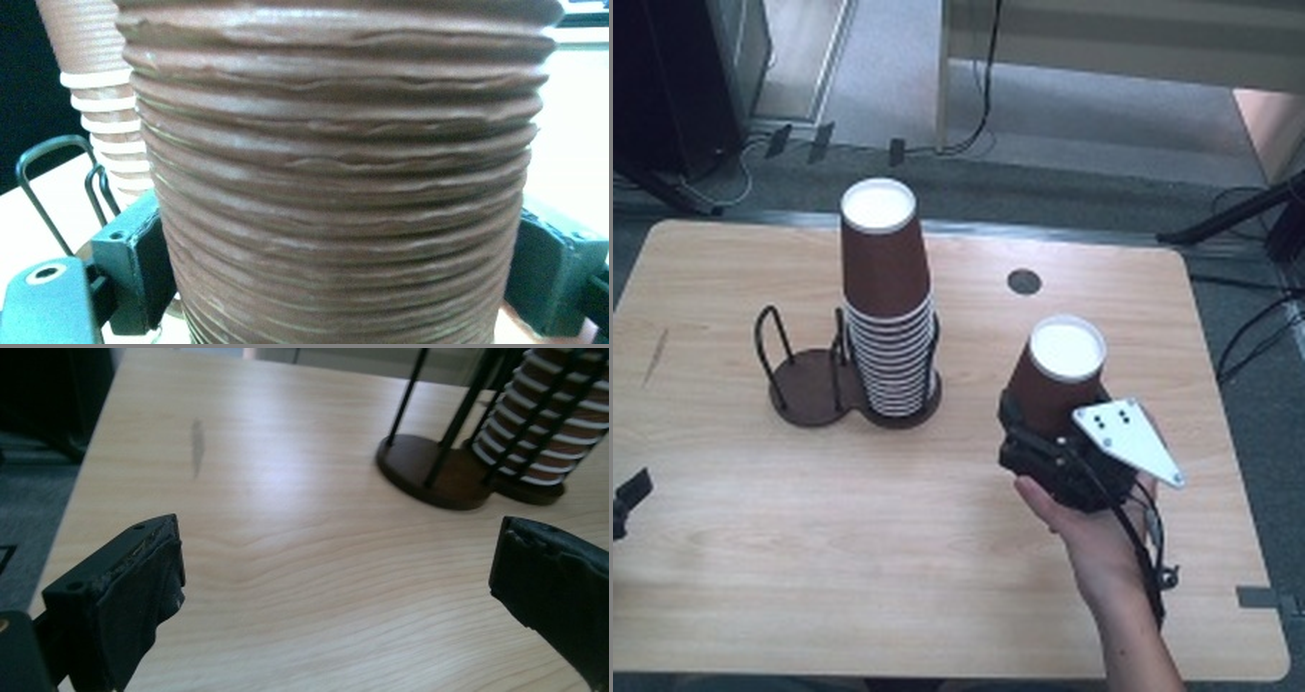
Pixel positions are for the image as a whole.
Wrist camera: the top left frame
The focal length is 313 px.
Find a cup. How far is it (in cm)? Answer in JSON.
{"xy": [337, 178], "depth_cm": 4.2}
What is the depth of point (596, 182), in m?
0.413
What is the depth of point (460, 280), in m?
0.052
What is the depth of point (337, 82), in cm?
3.8
